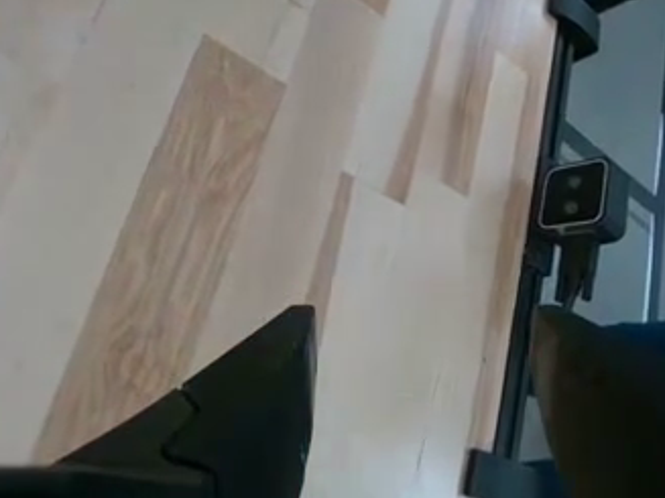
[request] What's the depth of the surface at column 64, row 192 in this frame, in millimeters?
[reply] 279
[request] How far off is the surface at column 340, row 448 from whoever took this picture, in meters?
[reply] 0.334
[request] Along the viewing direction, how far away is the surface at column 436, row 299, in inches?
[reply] 15.3
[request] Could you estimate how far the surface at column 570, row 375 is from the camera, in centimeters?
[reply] 8.9
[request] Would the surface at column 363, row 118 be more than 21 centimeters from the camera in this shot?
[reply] yes
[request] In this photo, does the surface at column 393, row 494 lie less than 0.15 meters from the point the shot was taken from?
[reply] no
